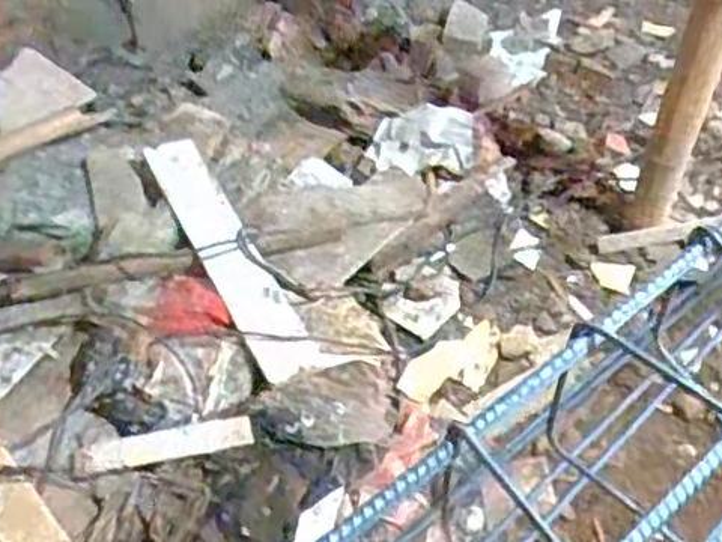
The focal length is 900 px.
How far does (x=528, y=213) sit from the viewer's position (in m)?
1.815

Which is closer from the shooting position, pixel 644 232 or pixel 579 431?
pixel 579 431

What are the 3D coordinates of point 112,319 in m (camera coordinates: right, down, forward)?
(-0.410, 0.081, 1.492)

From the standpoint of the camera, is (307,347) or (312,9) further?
(312,9)

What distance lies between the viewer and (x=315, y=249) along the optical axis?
170.0cm

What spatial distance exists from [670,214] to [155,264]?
3.262 feet

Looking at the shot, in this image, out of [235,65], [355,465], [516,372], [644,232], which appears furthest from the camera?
[235,65]

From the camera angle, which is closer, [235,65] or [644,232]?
[644,232]

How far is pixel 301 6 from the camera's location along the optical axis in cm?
215.3

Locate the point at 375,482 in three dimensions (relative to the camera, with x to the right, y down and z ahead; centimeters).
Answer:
(2.2, 32.5, 138.3)

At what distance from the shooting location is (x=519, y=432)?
55.12 inches

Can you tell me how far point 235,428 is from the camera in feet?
4.620

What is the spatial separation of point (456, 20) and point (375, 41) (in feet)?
0.807

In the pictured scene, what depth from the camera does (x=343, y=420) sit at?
144.3cm

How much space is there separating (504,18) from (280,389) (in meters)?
1.205

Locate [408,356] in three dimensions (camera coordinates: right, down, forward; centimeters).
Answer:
(8.4, 15.0, 159.0)

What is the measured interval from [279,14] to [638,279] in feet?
3.466

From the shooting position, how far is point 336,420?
1.439 metres

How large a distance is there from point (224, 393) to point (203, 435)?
8.2 centimetres

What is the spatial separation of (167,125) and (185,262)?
480mm

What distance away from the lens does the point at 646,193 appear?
1787 mm

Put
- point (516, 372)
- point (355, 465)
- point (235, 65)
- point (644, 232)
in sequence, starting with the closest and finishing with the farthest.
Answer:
point (355, 465) → point (516, 372) → point (644, 232) → point (235, 65)

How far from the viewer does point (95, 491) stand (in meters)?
1.328
